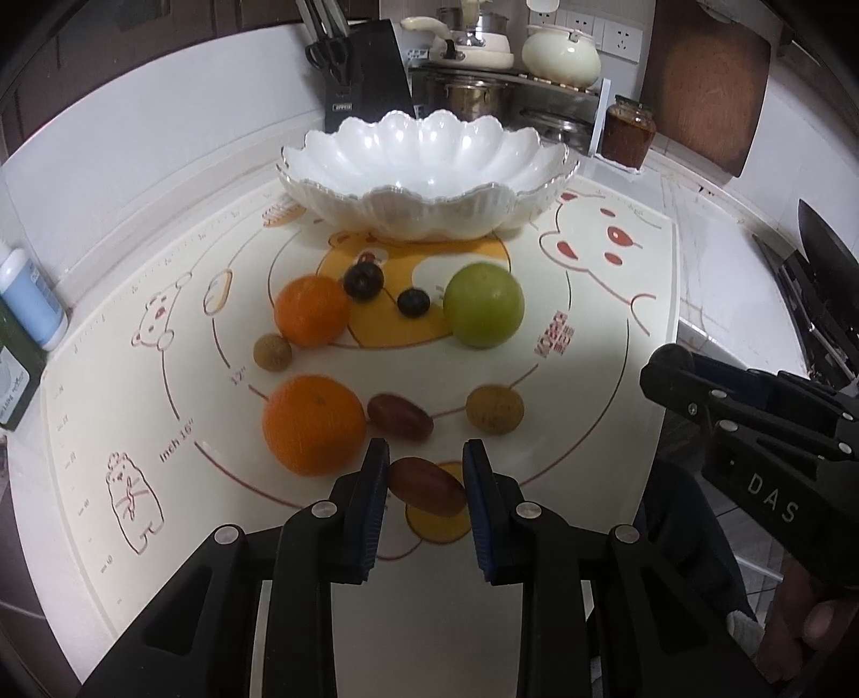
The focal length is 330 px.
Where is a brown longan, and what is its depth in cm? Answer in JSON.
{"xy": [494, 409], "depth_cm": 15.1}
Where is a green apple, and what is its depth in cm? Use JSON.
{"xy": [483, 304], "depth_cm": 17.2}
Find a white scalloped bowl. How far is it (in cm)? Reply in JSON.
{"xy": [343, 160], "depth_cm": 32.1}
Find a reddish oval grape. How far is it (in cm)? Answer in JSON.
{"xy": [426, 485], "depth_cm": 10.9}
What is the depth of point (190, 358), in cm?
19.2
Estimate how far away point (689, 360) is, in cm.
12.6
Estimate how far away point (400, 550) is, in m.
0.131
